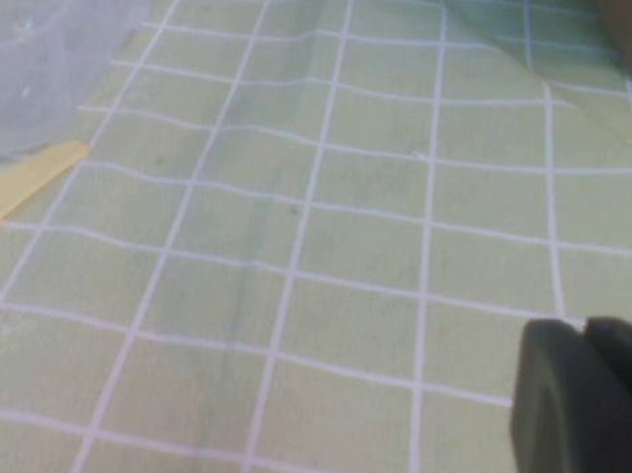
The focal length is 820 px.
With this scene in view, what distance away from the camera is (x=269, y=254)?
30.3 cm

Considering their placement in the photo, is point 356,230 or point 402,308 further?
point 356,230

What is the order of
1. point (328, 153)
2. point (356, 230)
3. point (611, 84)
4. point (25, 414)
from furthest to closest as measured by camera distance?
point (611, 84)
point (328, 153)
point (356, 230)
point (25, 414)

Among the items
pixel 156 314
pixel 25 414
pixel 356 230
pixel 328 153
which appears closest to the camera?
pixel 25 414

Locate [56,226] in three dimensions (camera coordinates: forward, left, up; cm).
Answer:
(30.4, 9.8, 0.4)

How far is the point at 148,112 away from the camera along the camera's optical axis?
0.361 m

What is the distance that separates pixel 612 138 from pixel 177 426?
231 mm

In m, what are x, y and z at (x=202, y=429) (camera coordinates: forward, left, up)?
(0.247, 0.034, -0.058)

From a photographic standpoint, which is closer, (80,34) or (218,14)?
(80,34)

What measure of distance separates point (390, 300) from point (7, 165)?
0.163 metres

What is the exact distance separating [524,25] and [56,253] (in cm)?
28.3

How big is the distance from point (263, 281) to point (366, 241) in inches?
1.78

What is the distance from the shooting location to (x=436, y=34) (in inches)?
16.46

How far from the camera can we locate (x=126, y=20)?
0.386 metres

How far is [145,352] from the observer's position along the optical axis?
10.45 inches

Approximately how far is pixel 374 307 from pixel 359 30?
184 mm

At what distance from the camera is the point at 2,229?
300 millimetres

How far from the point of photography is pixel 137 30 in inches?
16.16

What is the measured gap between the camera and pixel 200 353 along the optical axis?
0.267 metres

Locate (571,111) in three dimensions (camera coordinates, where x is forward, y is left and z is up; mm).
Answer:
(377, -114, 56)

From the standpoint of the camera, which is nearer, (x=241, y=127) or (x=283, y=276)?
(x=283, y=276)

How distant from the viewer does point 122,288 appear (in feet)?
0.933

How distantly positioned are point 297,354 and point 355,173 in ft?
0.325
